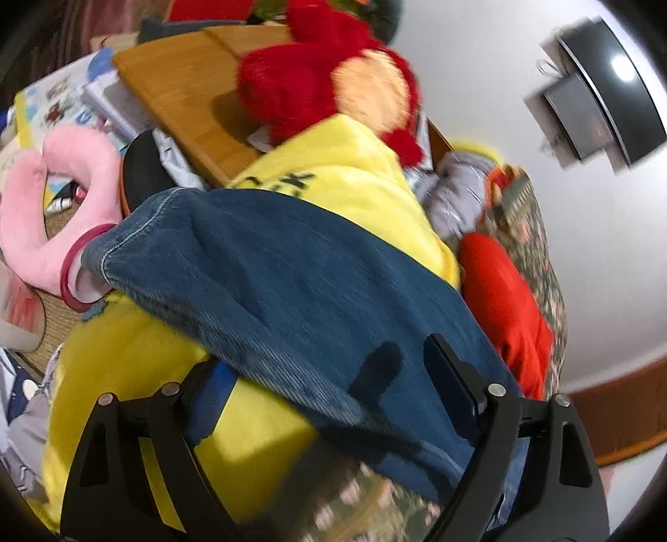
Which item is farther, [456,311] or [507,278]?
[507,278]

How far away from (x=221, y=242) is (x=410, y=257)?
0.364 ft

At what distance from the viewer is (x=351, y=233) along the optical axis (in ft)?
0.470

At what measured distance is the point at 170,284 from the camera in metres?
0.094

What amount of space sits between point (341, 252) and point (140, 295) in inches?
4.04

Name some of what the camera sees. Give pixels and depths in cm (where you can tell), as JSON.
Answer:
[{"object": "pink neck pillow", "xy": [53, 208]}, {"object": "yellow blanket", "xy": [346, 179], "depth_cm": 17.7}, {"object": "wooden board", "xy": [183, 95], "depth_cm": 18.8}]

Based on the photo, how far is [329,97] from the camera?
19.6 cm

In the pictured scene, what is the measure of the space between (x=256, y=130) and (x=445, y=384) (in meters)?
0.269

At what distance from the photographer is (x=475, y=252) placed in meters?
0.296

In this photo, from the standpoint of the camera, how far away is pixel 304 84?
17.9 cm

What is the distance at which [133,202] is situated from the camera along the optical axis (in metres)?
0.173

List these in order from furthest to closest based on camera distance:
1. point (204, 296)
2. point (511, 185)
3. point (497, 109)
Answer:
point (497, 109), point (511, 185), point (204, 296)

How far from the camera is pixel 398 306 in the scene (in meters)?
0.135

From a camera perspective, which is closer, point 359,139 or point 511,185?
point 359,139

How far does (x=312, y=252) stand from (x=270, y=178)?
0.260ft

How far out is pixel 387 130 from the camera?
266 millimetres

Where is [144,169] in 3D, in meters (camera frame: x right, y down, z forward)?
(-0.178, -0.095, 0.180)

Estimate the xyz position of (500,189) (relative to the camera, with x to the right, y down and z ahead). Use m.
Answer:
(0.327, -0.155, 0.405)
